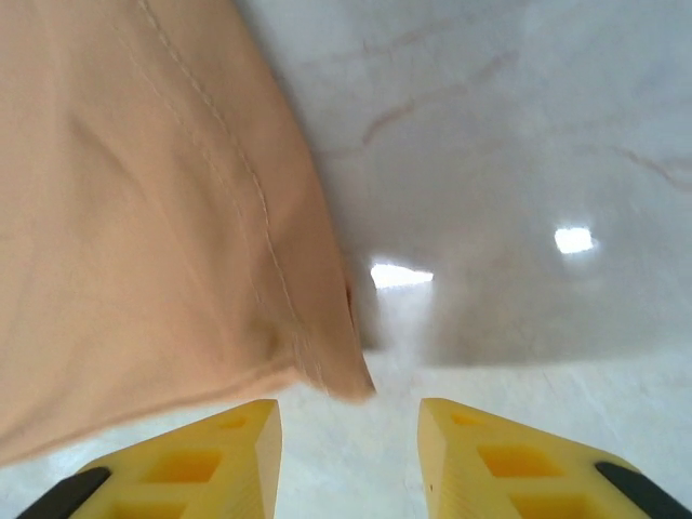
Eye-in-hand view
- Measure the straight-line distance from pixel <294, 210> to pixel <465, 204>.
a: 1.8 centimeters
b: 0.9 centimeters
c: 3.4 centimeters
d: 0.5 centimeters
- c
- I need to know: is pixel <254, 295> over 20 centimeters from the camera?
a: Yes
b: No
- b
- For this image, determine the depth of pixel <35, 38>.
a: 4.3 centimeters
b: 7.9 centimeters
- b
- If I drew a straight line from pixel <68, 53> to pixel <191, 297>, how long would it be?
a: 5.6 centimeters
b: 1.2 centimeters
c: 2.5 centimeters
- a
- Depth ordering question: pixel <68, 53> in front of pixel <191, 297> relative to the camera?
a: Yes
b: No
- a
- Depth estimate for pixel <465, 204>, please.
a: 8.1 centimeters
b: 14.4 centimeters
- a
